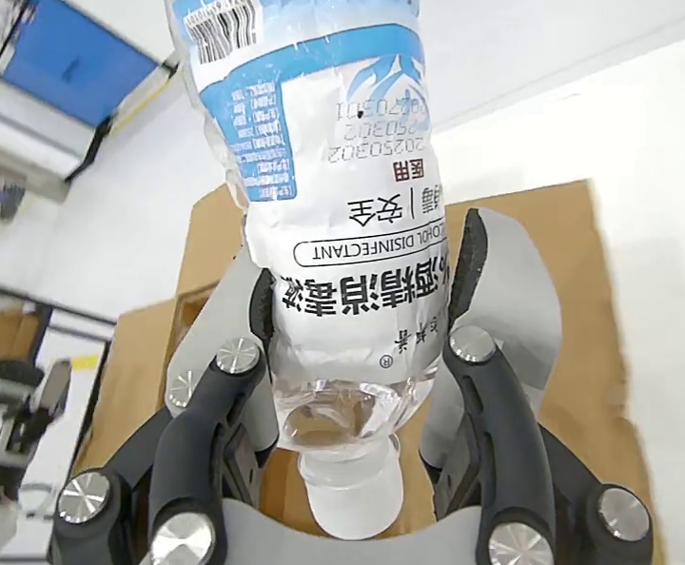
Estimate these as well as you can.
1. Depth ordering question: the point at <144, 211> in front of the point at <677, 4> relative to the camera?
no
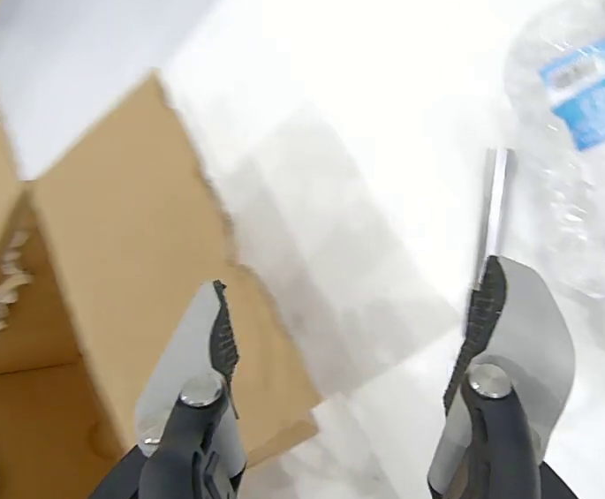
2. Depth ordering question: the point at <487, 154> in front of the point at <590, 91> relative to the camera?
no
